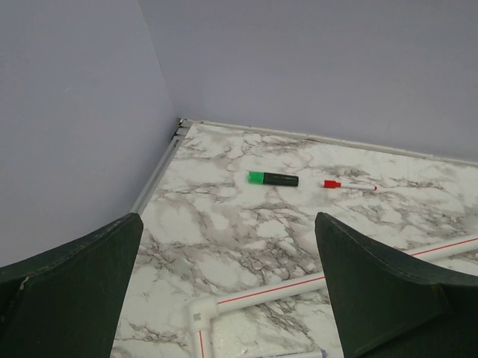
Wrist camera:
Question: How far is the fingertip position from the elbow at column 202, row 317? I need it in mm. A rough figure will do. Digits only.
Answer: 344

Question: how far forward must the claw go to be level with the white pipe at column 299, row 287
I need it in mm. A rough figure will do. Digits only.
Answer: 87

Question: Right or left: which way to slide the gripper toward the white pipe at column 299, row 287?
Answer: right

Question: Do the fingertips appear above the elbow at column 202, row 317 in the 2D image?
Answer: yes

